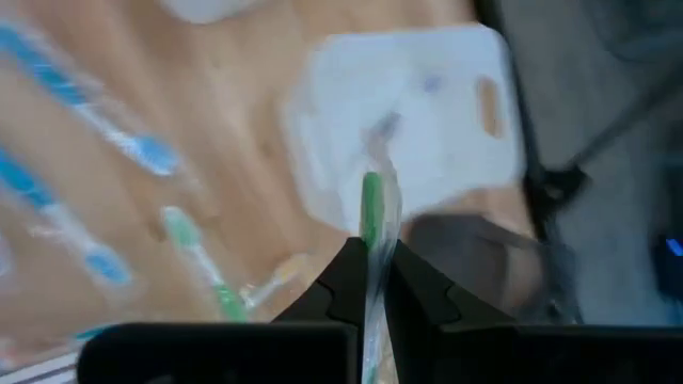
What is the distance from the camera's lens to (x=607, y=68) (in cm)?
241.4

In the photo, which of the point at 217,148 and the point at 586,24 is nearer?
the point at 217,148

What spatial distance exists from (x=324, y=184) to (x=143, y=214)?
140mm

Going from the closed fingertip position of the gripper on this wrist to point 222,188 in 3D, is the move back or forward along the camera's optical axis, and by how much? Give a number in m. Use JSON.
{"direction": "forward", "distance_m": 0.153}

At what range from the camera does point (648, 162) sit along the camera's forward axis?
2744 mm

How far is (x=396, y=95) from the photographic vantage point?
33.8 centimetres

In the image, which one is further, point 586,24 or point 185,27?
point 586,24

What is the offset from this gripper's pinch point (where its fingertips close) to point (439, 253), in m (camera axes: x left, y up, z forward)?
(-0.088, -0.041, 0.240)

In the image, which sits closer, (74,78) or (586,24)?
(74,78)

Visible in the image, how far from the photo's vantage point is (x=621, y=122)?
252.5 centimetres

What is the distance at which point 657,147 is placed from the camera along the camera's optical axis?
9.231 ft

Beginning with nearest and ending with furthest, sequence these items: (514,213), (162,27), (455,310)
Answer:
(455,310)
(162,27)
(514,213)

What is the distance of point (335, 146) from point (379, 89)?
0.241ft

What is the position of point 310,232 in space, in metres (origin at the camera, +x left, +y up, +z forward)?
(0.027, -0.033, 0.300)

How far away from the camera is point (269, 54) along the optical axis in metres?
0.280

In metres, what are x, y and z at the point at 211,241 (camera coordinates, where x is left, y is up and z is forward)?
(0.097, -0.035, 0.258)

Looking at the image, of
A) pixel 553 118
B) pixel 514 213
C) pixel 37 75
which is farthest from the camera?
pixel 553 118

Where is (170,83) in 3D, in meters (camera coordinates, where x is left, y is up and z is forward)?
(0.121, 0.078, 0.243)

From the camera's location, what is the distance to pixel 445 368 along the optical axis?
0.183 ft

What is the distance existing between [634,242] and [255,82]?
10.932 feet

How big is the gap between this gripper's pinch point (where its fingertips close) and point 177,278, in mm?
192

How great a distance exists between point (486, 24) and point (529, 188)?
0.214 metres

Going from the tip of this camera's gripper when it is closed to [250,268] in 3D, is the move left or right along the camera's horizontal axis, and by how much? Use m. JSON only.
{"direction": "left", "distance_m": 0.083}

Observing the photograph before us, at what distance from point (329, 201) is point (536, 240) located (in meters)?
0.328

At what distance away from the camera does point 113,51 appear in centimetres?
22.6

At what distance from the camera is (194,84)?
0.252 meters

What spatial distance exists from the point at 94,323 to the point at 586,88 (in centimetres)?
283.8
